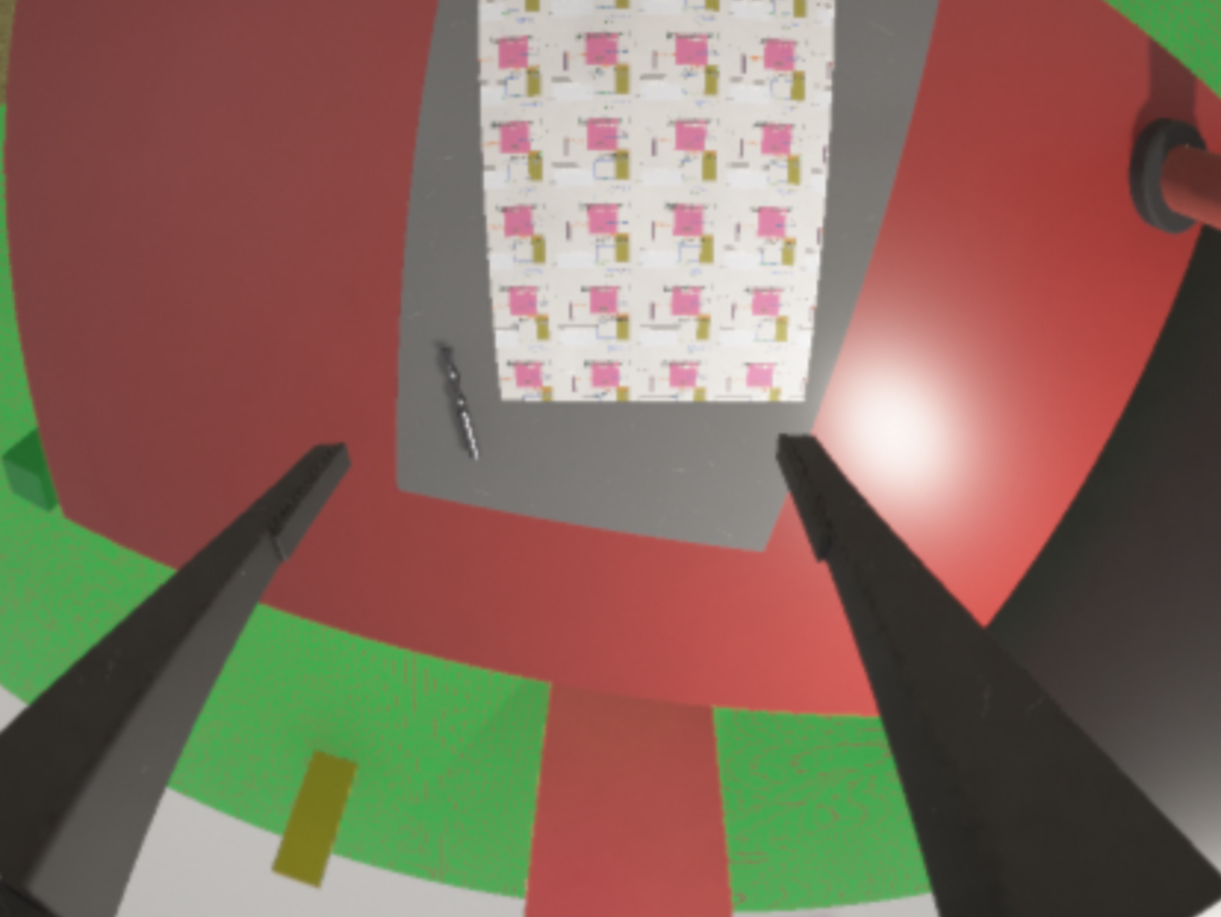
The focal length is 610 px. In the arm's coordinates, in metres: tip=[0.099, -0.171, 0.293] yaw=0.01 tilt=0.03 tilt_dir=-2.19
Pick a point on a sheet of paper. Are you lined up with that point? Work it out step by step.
Sheet of paper: pixel (653, 166)
Where the gripper would land: (606, 229)
Gap right in the picture ≈ 0.029 m
Gap up in the picture ≈ 0.038 m
Picture right, in the arm's axes = (cos(yaw), sin(yaw)) = (cos(0.01), sin(0.01)) = (1.000, 0.010)
Picture up, in the arm's axes = (-sin(yaw), cos(yaw)) = (-0.010, 1.000)
Move = gap right * picture right + gap up * picture up = 0.029 * (1.000, 0.010) + 0.038 * (-0.010, 1.000) = (0.029, 0.038) m
Goal = tip + move = (0.099, -0.171) + (0.029, 0.038) = (0.128, -0.133) m
Length of the move = sqrt(0.029^2 + 0.038^2) = 0.048 m
Lined up (within 0.02 m)? 0.048 >= 0.02, so no
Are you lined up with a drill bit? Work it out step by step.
Drill bit: pixel (461, 405)
Where the gripper would land: (606, 229)
Gap right in the picture ≈ -0.105 m
Gap up in the picture ≈ -0.117 m
Picture right, in the arm's axes = (cos(yaw), sin(yaw)) = (cos(0.01), sin(0.01)) = (1.000, 0.010)
Picture up, in the arm's axes = (-sin(yaw), cos(yaw)) = (-0.010, 1.000)
Move = gap right * picture right + gap up * picture up = -0.105 * (1.000, 0.010) + (-0.117) * (-0.010, 1.000) = (-0.104, -0.118) m
Goal = tip + move = (0.099, -0.171) + (-0.104, -0.118) = (-0.005, -0.289) m
Length of the move = sqrt((-0.104)^2 + (-0.118)^2) = 0.157 m
Lined up (within 0.02 m)? 0.157 >= 0.02, so no
